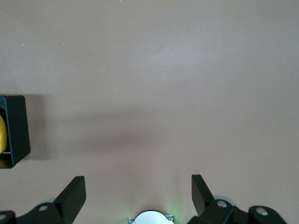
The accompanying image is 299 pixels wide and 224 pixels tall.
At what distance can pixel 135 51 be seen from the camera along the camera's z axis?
61.3 cm

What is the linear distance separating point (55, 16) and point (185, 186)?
767 millimetres

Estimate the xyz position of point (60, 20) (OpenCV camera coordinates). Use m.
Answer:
(-0.298, -0.305, 0.592)

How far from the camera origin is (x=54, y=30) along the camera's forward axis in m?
0.598

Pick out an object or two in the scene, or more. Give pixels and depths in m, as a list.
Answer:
- box [16, 131]: 0.585 m

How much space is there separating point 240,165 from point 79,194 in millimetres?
701

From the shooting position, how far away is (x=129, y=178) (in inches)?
27.81

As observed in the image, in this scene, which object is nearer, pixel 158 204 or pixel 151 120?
pixel 151 120

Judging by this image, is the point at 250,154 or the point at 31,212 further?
the point at 250,154

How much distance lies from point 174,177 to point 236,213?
637 mm

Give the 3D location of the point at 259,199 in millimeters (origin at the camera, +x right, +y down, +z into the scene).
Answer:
(440, 350, 724)

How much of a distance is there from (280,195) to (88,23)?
972mm

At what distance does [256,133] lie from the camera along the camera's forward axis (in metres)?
0.670

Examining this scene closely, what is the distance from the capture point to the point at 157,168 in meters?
0.698

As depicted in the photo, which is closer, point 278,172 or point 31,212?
point 31,212

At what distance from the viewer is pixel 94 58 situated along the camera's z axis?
24.25 inches

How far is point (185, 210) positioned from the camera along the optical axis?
0.735 metres

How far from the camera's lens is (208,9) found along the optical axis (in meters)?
0.588
